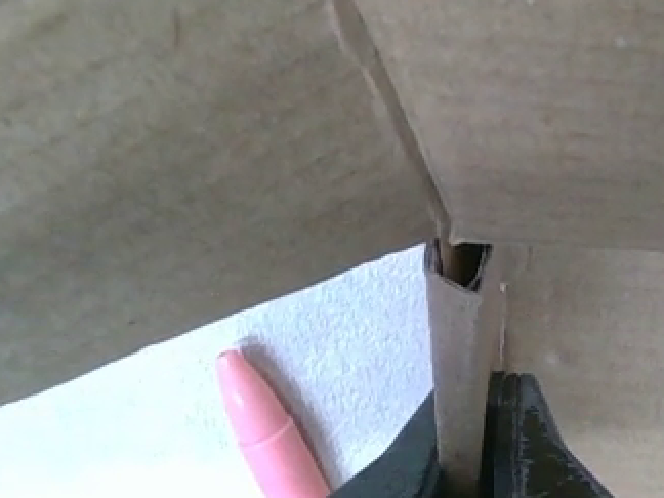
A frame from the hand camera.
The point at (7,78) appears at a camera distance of 7cm.
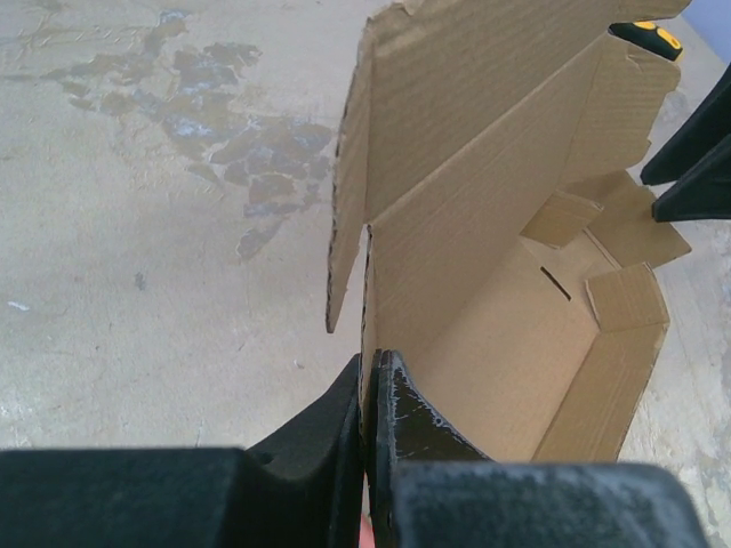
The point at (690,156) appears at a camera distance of 30cm.
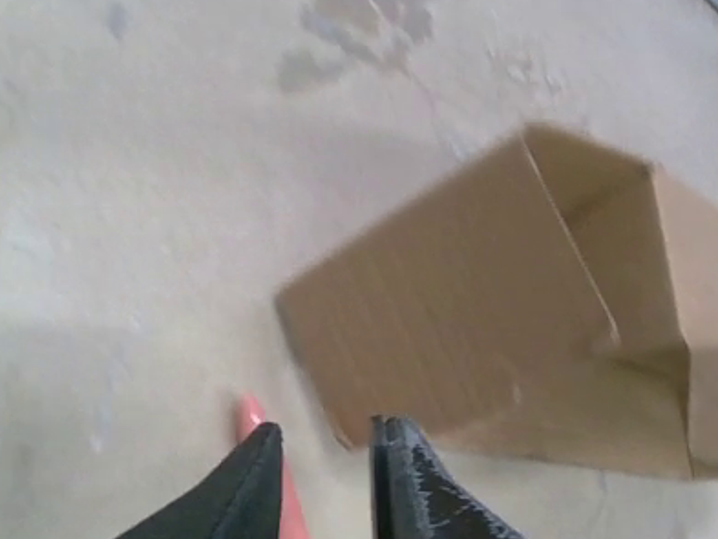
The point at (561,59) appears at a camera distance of 38cm.
